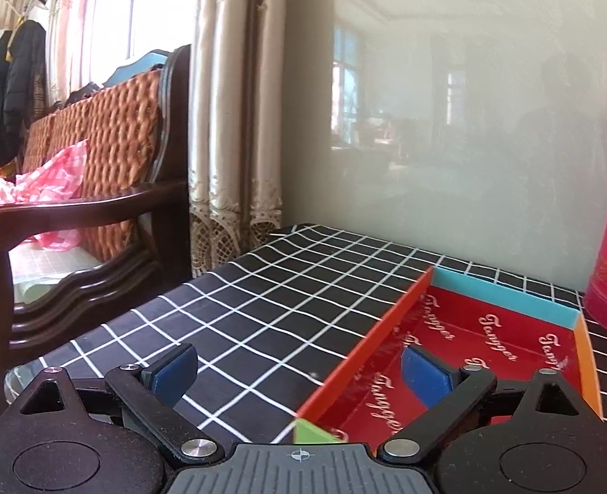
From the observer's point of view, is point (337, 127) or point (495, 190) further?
point (337, 127)

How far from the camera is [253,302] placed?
1.194 ft

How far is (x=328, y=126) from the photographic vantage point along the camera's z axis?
617mm

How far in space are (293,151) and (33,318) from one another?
0.603 meters

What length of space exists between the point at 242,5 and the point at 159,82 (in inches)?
10.76

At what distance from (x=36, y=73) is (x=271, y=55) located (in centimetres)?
174.3

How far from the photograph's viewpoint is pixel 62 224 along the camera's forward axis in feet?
1.531

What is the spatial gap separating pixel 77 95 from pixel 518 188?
1.473m

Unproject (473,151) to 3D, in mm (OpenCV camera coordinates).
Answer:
(267, -153, 483)

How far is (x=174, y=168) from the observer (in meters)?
0.689

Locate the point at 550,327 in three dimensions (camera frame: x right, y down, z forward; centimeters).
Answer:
(23.7, 7.3, 26.1)

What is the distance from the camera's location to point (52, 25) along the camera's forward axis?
120.5cm

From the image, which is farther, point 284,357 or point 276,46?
point 276,46

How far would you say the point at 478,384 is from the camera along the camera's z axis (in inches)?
3.17

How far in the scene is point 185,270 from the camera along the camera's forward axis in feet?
2.403

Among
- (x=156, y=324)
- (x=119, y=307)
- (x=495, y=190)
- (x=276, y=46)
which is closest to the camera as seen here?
(x=156, y=324)

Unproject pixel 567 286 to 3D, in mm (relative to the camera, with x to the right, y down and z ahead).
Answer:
(418, 57, 428)

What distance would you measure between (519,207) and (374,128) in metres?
0.277

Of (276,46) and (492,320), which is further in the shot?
(276,46)

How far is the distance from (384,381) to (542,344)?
0.172 meters

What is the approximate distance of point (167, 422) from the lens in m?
0.066

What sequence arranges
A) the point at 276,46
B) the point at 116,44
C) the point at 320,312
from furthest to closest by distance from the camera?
the point at 116,44 → the point at 276,46 → the point at 320,312

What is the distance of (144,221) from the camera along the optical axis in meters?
0.672
